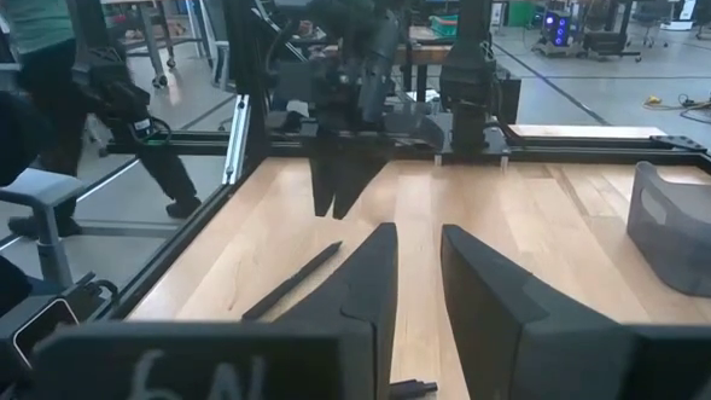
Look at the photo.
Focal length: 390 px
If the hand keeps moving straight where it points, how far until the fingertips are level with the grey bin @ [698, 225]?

Only counting the approach direction, the grey bin @ [698, 225] is forward of the fingertip plane by 20.9 cm.

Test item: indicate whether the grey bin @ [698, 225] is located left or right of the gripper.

The side of the gripper that the grey bin @ [698, 225] is on is the right.

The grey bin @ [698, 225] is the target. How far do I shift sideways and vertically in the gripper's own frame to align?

The in-plane displacement from the gripper axis to the grey bin @ [698, 225] amounts to 26.2 cm right and 10.0 cm down.

